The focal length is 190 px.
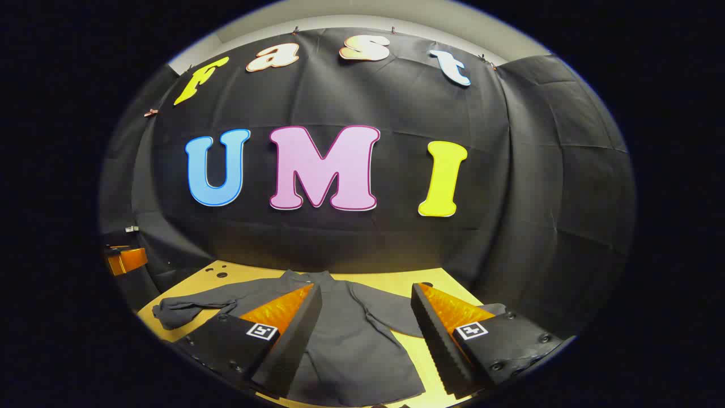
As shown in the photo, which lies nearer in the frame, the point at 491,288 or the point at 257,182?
the point at 257,182

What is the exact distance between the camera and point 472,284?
0.878 meters

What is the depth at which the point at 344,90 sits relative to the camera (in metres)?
0.550

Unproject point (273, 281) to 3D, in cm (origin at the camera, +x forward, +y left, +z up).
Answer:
(57.8, 34.3, -31.7)

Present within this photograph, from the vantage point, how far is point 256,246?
653 mm

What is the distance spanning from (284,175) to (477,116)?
0.925 m

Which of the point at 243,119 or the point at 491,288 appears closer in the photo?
the point at 243,119

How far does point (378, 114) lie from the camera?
59.4 cm

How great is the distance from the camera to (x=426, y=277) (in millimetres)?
724

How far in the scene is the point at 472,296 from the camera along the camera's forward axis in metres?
0.538

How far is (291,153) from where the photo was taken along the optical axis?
0.563 m

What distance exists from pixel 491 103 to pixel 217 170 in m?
1.382

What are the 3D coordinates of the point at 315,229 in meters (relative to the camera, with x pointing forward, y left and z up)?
(0.666, 0.183, -0.091)

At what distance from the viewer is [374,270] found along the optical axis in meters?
0.762

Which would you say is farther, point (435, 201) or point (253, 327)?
point (435, 201)

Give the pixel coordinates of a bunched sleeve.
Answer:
(187,310)

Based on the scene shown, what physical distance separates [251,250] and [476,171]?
1096mm

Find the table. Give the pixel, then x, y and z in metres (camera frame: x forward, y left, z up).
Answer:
(396, 280), at (0.703, -0.138, -0.347)

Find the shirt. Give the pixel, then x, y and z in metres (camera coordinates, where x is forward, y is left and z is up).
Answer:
[345, 340], at (0.333, 0.044, -0.369)

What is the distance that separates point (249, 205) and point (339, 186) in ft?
1.187
